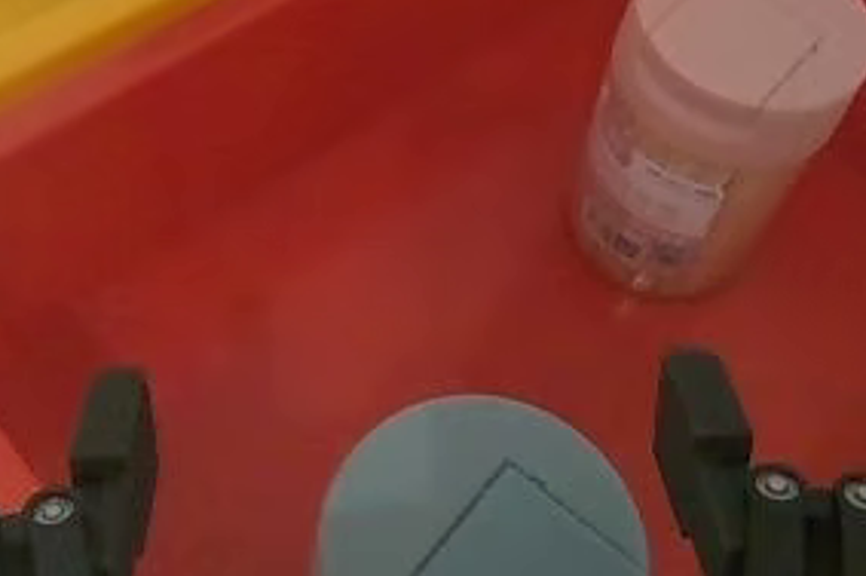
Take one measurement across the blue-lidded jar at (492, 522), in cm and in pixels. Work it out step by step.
Actual size: about 4.7 cm
Edges: (321, 517), (642, 528)
Size in the image = sqrt((642 - 321)^2 + (528 - 517)^2) = 321 px
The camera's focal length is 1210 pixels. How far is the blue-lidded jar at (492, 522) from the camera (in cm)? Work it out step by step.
Depth = focal length * actual size / size in the image = 1210 * 4.7 / 321 = 17.7 cm
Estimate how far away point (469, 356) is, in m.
0.282
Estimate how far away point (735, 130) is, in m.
0.235
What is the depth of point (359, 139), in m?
0.313
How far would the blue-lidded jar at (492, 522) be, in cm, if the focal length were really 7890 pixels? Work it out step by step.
Depth = focal length * actual size / size in the image = 7890 * 4.7 / 321 = 115.5 cm
